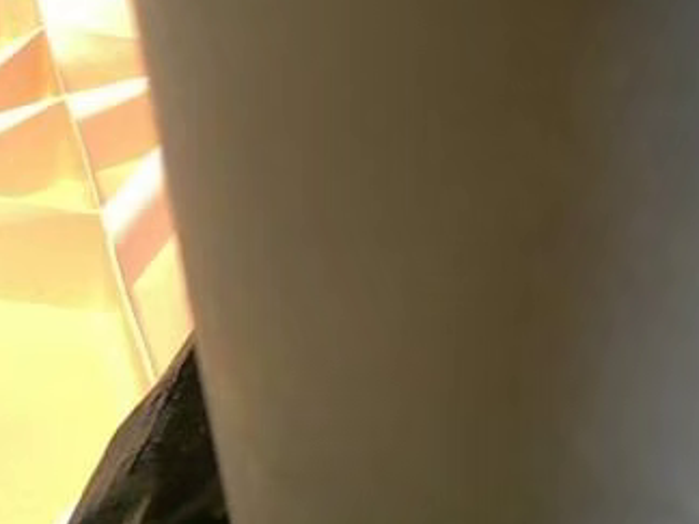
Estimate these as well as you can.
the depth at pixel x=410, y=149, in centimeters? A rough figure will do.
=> 5 cm
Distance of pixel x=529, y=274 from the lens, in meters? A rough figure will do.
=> 0.05 m
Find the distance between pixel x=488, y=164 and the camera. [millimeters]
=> 48 mm
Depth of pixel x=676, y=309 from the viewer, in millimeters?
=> 49 mm
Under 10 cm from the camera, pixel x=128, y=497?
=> yes
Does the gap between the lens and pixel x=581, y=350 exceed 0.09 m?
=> no
